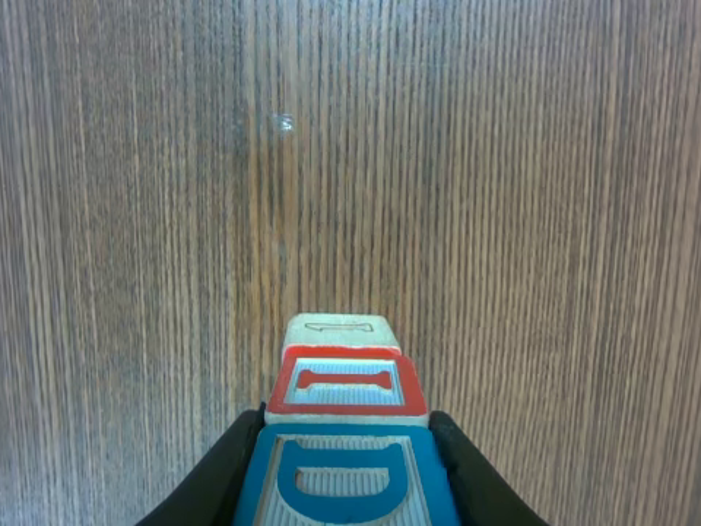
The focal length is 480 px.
> So how far away from us is the surface at (310, 418) in this picture? Roughly is fine.
81mm
> So how far away from us is the surface at (102, 120) in this picture? Roughly is fine.
132mm
> So how far away from us is the surface at (533, 441) in this picture? Roughly is fine.
159mm
> So how far away from us is the surface at (468, 181) in this picture? Roughly is fine.
143mm
